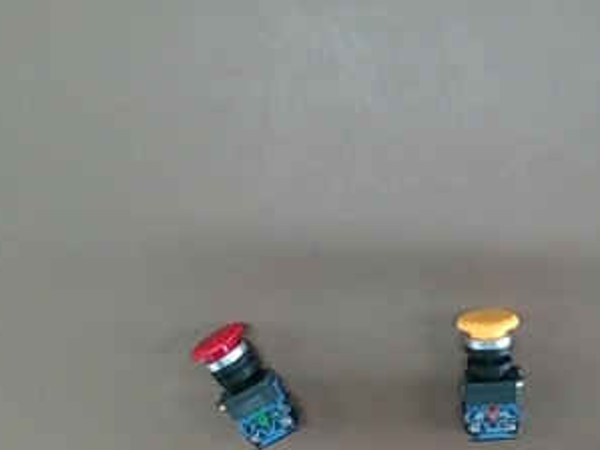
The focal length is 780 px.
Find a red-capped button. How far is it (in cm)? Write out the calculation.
Pixel: (229, 336)
Edge pixels: (193, 361), (245, 326)
Size in pixels = sqrt((245 - 193)**2 + (361 - 326)**2) = 63 px
Actual size ~ 3.9 cm
Depth = focal length * actual size / size in pixels = 780 * 3.9 / 63 = 48.3 cm
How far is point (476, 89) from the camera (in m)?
0.480
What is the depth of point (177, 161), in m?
0.492
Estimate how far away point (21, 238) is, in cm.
50.4
